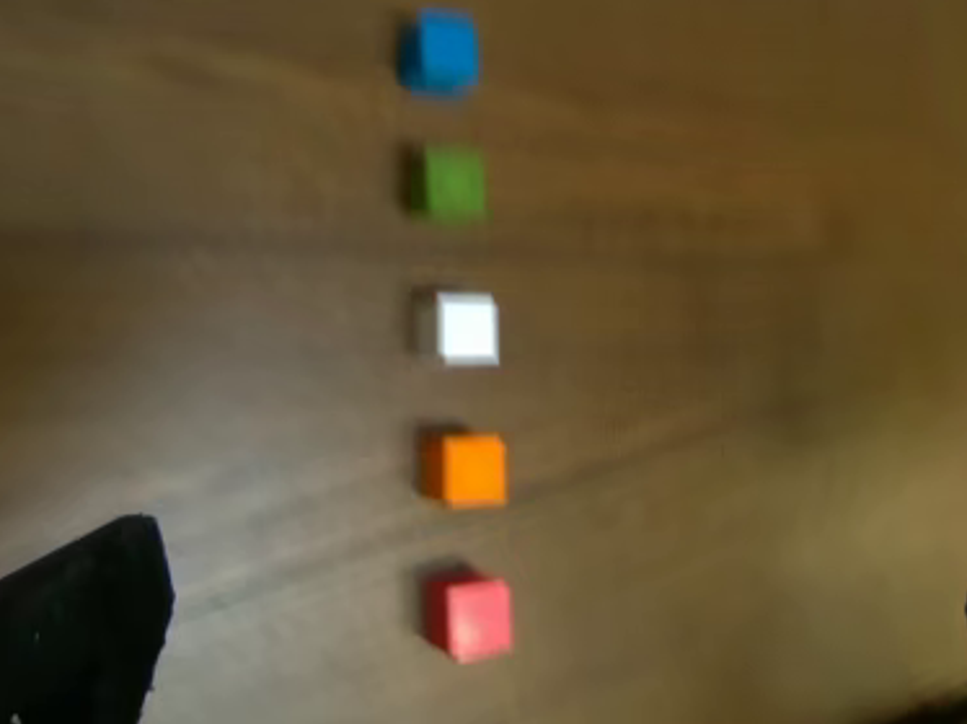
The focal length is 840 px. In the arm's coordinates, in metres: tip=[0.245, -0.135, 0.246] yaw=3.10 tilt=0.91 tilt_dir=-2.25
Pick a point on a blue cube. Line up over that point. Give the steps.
Blue cube: at (438, 50)
Going straight down, the gripper lands at: (166, 478)
Error right in the image: about 0.084 m
Error up in the image: about 0.184 m
Image right, in the arm's axes = (cos(yaw), sin(yaw)) = (cos(3.10), sin(3.10)) = (-0.999, 0.042)
Image up, in the arm's axes = (-sin(yaw), cos(yaw)) = (-0.042, -0.999)
Move = error right * image right + error up * image up = 0.084 * (-0.999, 0.042) + 0.184 * (-0.042, -0.999) = (-0.092, -0.180) m
Target = tip + move = (0.245, -0.135) + (-0.092, -0.180) = (0.153, -0.315) m
Length of the move = sqrt((-0.092)^2 + (-0.180)^2) = 0.202 m
Lined up before the move (within 0.02 m)? 0.202 >= 0.02, so no
